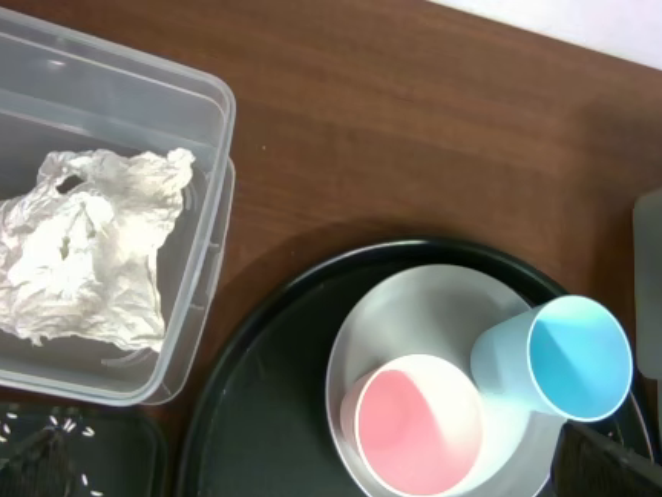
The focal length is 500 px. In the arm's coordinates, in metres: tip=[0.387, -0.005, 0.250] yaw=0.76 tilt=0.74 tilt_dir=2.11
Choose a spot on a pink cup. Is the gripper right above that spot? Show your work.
Pink cup: at (412, 404)
Going straight down, the gripper lands at: (238, 420)
Error right in the picture: about 0.094 m
Error up in the picture: about 0.012 m
Picture right, in the arm's axes = (cos(yaw), sin(yaw)) = (cos(0.76), sin(0.76)) = (0.725, 0.689)
Picture up, in the arm's axes = (-sin(yaw), cos(yaw)) = (-0.689, 0.725)
Move = error right * picture right + error up * picture up = 0.094 * (0.725, 0.689) + 0.012 * (-0.689, 0.725) = (0.060, 0.073) m
Goal = tip + move = (0.387, -0.005) + (0.060, 0.073) = (0.447, 0.068) m
Length of the move = sqrt(0.060^2 + 0.073^2) = 0.094 m
Lined up (within 0.02 m)? 0.094 >= 0.02, so no
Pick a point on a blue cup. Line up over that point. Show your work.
Blue cup: at (552, 358)
Going straight down, the gripper lands at: (238, 420)
Error right in the picture: about 0.222 m
Error up in the picture: about 0.046 m
Picture right, in the arm's axes = (cos(yaw), sin(yaw)) = (cos(0.76), sin(0.76)) = (0.725, 0.689)
Picture up, in the arm's axes = (-sin(yaw), cos(yaw)) = (-0.689, 0.725)
Move = error right * picture right + error up * picture up = 0.222 * (0.725, 0.689) + 0.046 * (-0.689, 0.725) = (0.129, 0.186) m
Goal = tip + move = (0.387, -0.005) + (0.129, 0.186) = (0.516, 0.181) m
Length of the move = sqrt(0.129^2 + 0.186^2) = 0.226 m
Lined up already (within 0.02 m)? 0.226 >= 0.02, so no
